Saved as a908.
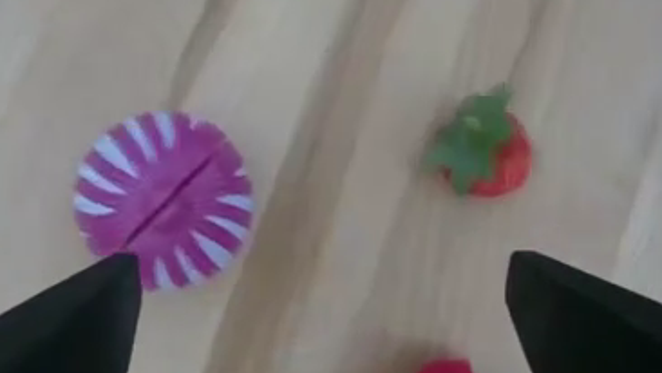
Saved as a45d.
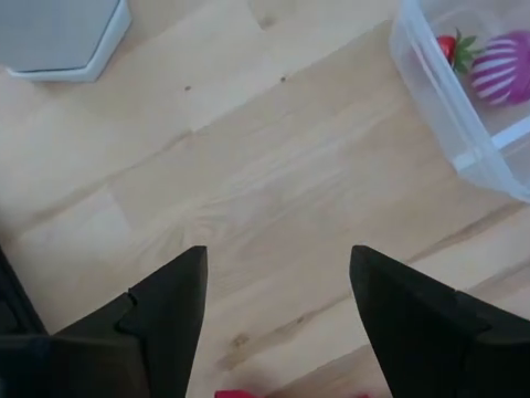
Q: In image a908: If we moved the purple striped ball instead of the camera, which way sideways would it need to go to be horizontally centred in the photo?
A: Right.
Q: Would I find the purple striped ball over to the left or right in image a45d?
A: Right.
